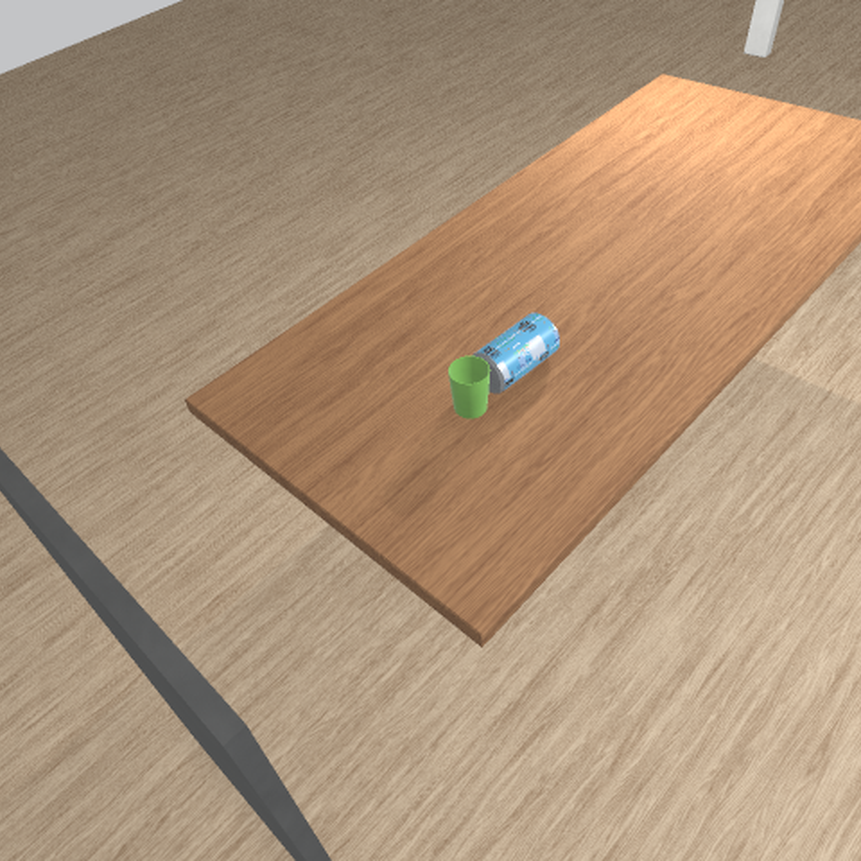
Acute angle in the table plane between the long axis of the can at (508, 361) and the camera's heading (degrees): 50
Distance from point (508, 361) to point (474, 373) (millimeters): 49
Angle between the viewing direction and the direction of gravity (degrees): 43
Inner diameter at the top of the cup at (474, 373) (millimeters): 53
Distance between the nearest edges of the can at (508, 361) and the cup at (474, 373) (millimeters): 8
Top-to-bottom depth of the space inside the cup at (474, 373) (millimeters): 66
